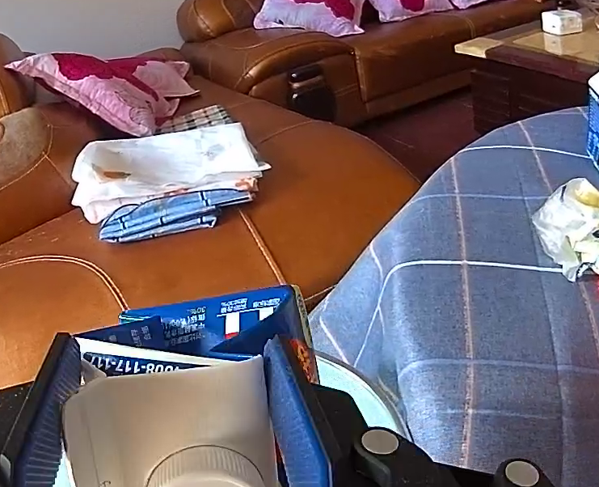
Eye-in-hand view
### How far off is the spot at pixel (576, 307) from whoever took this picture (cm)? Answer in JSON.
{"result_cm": 29.2}

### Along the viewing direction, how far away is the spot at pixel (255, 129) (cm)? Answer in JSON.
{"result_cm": 126.5}

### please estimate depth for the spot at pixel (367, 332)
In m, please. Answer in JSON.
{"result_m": 0.407}

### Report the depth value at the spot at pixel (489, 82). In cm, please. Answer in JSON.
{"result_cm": 148.2}

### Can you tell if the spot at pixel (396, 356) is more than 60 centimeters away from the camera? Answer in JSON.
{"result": false}

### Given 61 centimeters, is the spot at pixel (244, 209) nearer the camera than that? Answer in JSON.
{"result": false}

